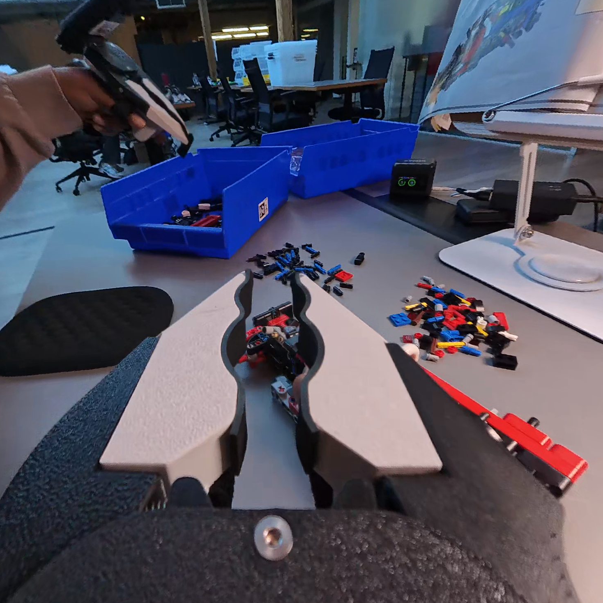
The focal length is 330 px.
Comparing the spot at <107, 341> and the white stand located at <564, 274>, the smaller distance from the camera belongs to the spot at <107, 341>.
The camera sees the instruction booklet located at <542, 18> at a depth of 0.319 m.
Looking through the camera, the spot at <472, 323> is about 0.331 m away.
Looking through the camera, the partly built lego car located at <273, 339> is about 0.289 m away.
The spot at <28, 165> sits 0.410 m from the camera.
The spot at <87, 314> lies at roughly 0.348 m from the camera.
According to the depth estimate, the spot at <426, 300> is 0.372 m from the camera.
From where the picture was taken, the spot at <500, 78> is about 0.350 m away.
